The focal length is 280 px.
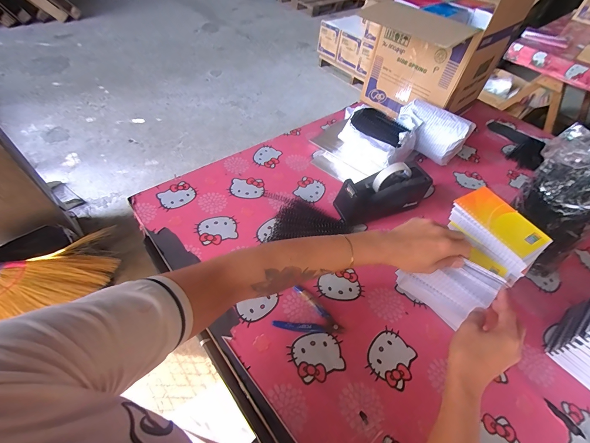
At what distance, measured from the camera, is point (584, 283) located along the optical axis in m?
0.61

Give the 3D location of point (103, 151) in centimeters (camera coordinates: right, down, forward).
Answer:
(-140.8, -51.3, 205.6)

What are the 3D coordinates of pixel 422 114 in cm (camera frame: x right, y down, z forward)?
(34.7, -29.1, 76.6)

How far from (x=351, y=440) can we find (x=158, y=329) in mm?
324

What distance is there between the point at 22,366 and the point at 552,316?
30.61 inches

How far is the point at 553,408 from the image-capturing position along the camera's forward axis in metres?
0.45

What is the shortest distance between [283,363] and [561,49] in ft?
7.61

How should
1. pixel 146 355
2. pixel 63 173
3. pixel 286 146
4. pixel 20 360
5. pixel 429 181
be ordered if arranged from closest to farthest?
1. pixel 20 360
2. pixel 146 355
3. pixel 429 181
4. pixel 286 146
5. pixel 63 173

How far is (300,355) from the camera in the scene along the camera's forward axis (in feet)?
1.51

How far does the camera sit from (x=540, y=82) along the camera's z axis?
1781 millimetres

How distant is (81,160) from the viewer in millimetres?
2048

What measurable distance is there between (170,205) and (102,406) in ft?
1.52

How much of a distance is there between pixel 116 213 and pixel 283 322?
1.71m

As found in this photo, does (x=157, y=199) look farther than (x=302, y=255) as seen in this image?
Yes

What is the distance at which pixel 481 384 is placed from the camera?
1.119ft

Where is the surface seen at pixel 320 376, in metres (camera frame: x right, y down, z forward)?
(0.040, 0.245, 0.444)

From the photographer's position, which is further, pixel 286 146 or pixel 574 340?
pixel 286 146

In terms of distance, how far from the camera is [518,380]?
18.45 inches

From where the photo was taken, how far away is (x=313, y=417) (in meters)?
0.41

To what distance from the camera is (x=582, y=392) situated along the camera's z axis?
1.527ft

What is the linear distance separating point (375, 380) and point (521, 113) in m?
2.39

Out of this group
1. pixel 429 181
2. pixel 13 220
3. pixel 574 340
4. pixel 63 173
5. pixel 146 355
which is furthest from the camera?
pixel 63 173

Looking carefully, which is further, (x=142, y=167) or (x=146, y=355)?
(x=142, y=167)
